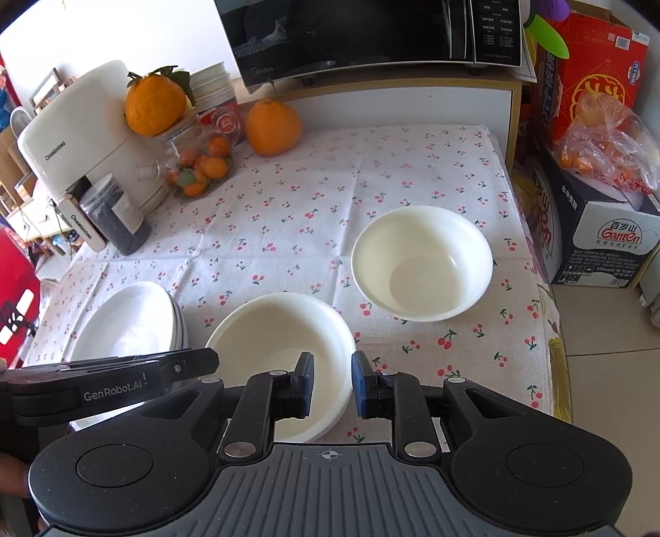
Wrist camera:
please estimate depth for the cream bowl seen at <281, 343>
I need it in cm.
19cm, roughly.
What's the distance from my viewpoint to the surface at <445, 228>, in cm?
26cm from the camera.
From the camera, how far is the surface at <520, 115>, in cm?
That's 59cm.
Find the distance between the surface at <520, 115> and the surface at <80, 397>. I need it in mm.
Around 900mm.
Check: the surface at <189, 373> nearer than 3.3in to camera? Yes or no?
No.
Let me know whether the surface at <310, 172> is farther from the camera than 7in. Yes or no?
Yes.
